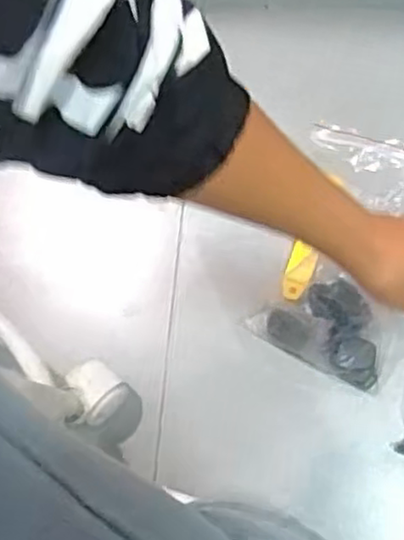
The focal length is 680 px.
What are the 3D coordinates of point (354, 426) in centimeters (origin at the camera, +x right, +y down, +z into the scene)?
(13.7, 13.9, 60.1)

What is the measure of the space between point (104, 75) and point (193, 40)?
4.2 cm

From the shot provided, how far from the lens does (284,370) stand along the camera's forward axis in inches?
24.50

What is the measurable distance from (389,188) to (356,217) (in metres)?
0.176

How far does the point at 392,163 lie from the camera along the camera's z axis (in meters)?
0.523

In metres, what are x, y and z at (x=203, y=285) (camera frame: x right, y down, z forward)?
(0.003, 0.014, 0.650)

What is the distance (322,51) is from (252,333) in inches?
12.76

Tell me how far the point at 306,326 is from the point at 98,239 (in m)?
0.225

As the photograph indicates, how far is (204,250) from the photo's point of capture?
0.659m

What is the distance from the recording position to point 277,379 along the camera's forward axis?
0.624 meters

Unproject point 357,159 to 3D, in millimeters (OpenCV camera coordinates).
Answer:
(125, -89, 529)

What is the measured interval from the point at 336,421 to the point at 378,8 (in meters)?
0.444

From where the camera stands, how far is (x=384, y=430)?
592 mm

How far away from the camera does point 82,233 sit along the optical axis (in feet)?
2.263

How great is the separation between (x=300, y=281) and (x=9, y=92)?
1.465 ft

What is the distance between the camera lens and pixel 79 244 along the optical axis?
68.9 centimetres

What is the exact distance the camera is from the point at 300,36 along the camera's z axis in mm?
738

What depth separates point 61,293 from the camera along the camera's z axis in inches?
27.19
